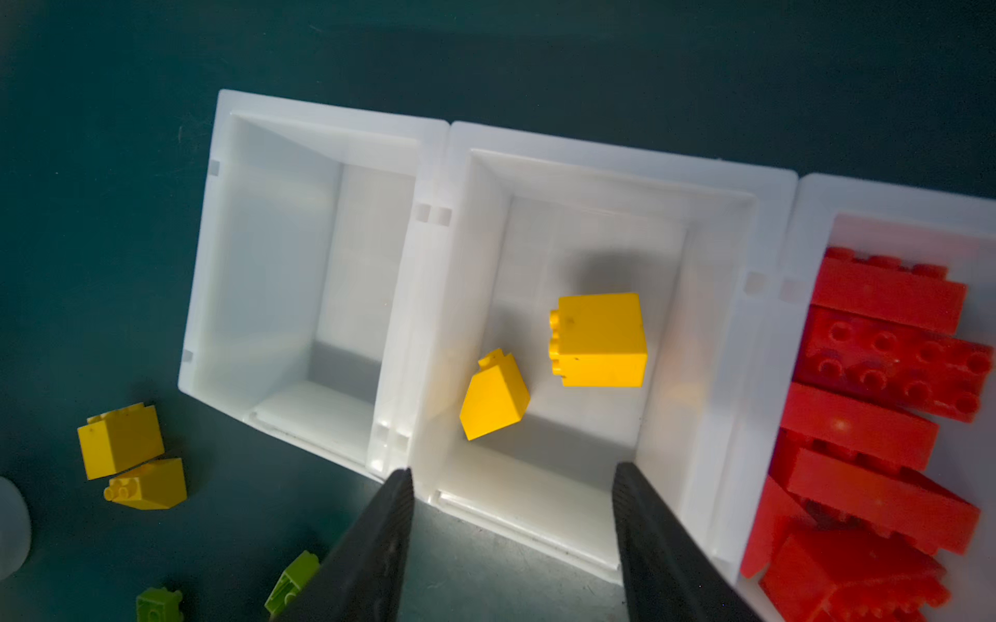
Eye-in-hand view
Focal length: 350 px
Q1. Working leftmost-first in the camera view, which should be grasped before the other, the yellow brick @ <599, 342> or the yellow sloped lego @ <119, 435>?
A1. the yellow sloped lego

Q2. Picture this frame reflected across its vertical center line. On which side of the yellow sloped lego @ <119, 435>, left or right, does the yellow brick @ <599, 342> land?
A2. left

